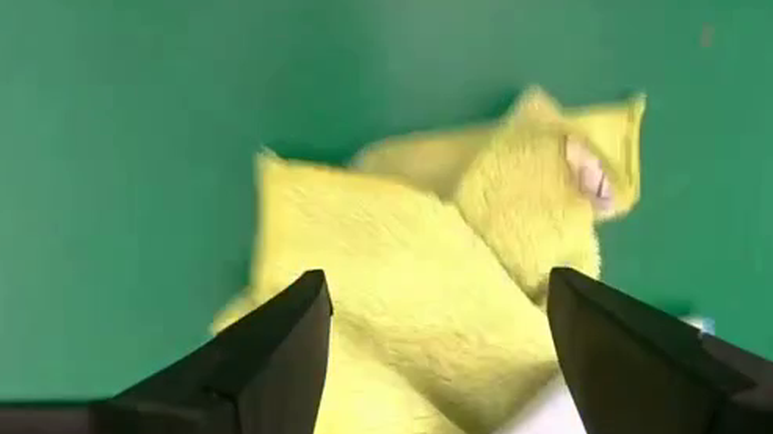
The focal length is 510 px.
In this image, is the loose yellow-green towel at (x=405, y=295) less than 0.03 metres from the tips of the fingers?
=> No
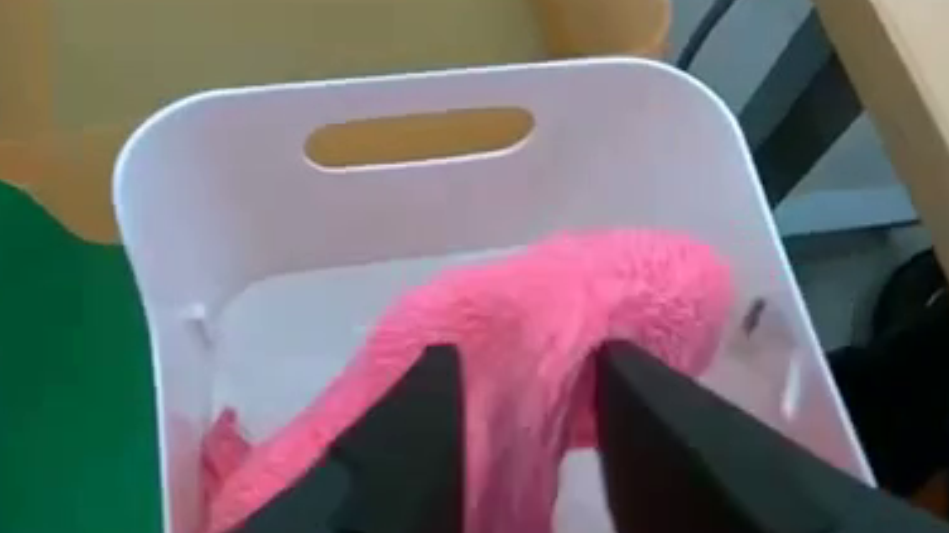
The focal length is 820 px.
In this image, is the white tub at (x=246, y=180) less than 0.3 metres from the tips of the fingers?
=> Yes
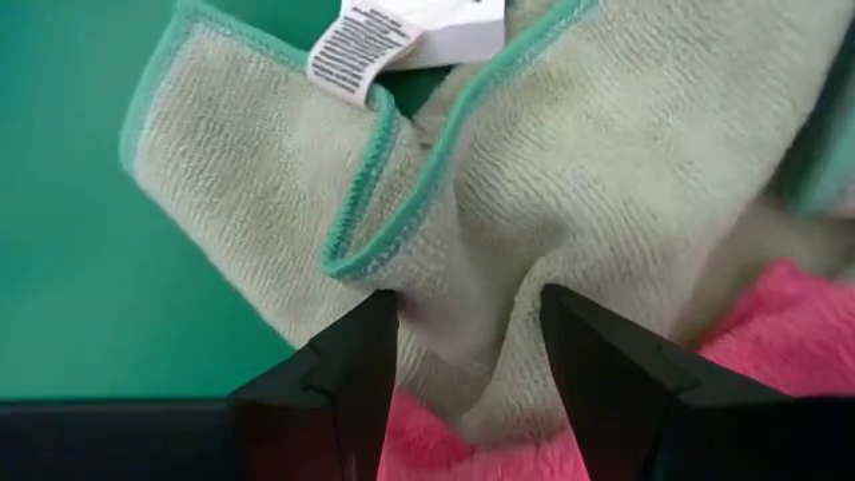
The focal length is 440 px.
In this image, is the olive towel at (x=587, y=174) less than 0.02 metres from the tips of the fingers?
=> No
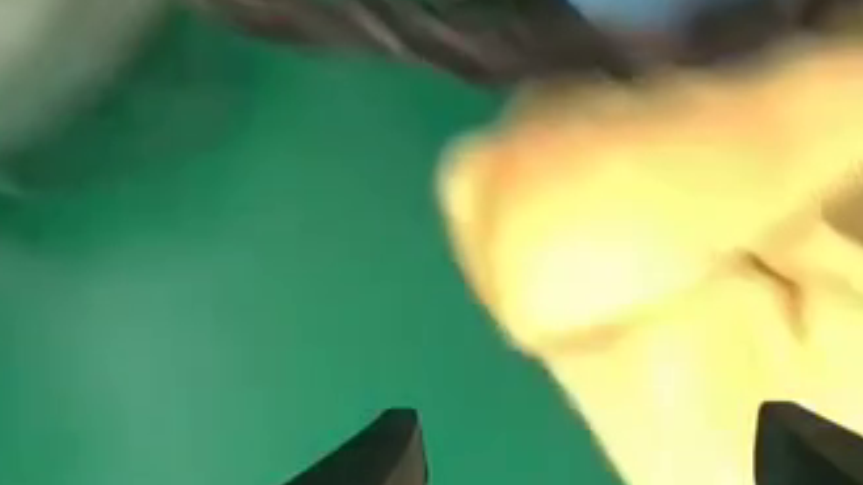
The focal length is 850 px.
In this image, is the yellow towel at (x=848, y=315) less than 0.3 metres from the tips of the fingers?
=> Yes
